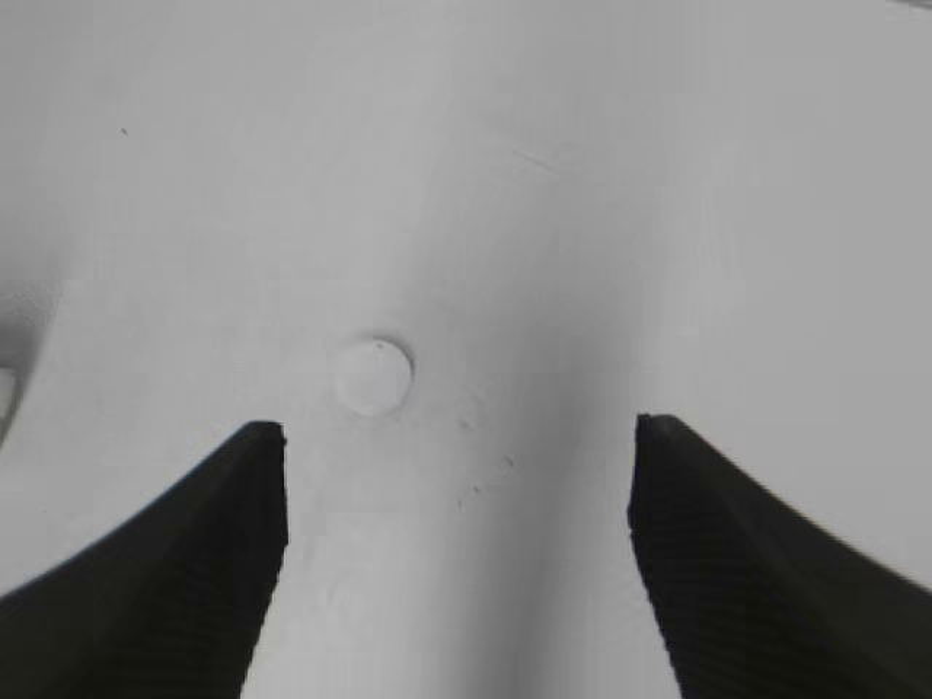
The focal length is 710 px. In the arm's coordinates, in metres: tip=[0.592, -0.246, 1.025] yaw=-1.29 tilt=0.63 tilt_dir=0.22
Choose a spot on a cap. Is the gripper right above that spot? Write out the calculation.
Cap: pixel (374, 376)
Where the gripper would land: (435, 468)
Offset right in the picture: about -0.030 m
Offset up in the picture: about 0.046 m
Picture right, in the arm's axes = (cos(yaw), sin(yaw)) = (cos(-1.29), sin(-1.29)) = (0.277, -0.961)
Picture up, in the arm's axes = (-sin(yaw), cos(yaw)) = (0.961, 0.277)
Move = offset right * picture right + offset up * picture up = -0.030 * (0.277, -0.961) + 0.046 * (0.961, 0.277) = (0.036, 0.042) m
New position = tip + move = (0.592, -0.246) + (0.036, 0.042) = (0.628, -0.204) m
Length of the move = sqrt(0.036^2 + 0.042^2) = 0.055 m
Lined up (within 0.02 m)? 0.055 >= 0.02, so no
